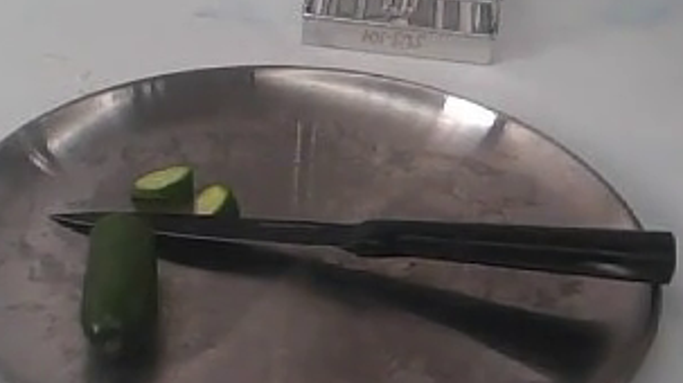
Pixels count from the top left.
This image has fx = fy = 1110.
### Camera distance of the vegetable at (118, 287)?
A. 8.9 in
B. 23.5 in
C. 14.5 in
C

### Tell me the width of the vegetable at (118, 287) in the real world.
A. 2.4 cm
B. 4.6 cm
A

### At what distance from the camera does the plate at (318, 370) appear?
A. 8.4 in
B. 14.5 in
B

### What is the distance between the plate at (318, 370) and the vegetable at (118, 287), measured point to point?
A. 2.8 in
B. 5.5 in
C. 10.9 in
A

